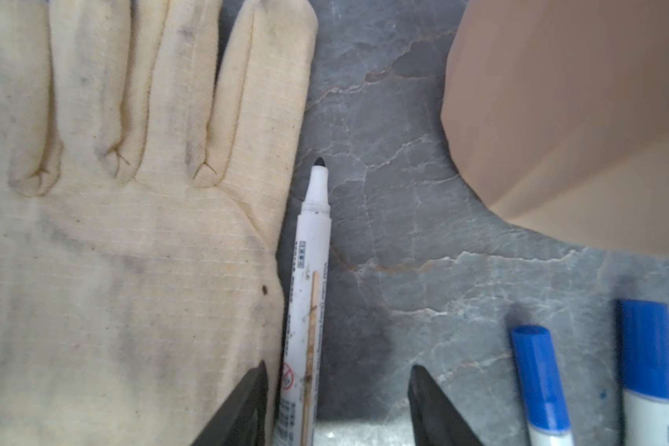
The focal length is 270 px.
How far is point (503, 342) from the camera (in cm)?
11.4
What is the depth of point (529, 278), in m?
0.116
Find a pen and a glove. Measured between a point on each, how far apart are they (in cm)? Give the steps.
Pen: at (294, 432), depth ≈ 9.8 cm
Glove: at (120, 171), depth ≈ 10.3 cm
Offset in the image plane ≈ 11.3 cm
Depth offset = 10.3 - 9.8 = 0.5 cm
Total distance = √(offset in the image plane² + depth offset²) = √(11.3² + 0.5²) = 11.3 cm
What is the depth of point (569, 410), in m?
0.113
